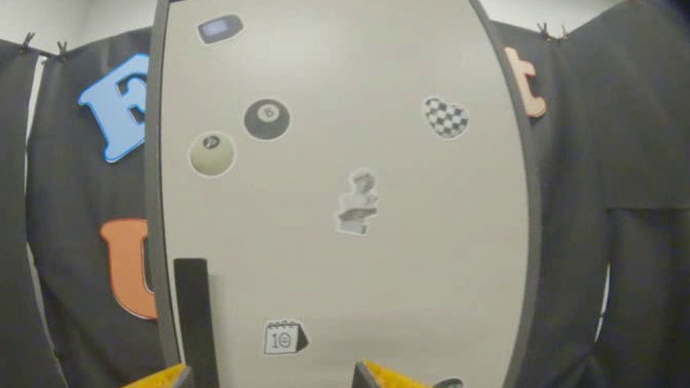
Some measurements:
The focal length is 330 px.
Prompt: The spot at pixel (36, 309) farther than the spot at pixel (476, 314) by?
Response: 26.4 cm

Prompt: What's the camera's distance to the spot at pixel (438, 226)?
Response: 31.3 cm

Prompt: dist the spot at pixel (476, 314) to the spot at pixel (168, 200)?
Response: 34.5 cm

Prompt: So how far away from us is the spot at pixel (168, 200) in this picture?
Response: 30.0 cm

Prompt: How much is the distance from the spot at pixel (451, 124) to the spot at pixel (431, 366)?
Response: 28.4 cm

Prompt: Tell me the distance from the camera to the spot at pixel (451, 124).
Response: 32.3 cm

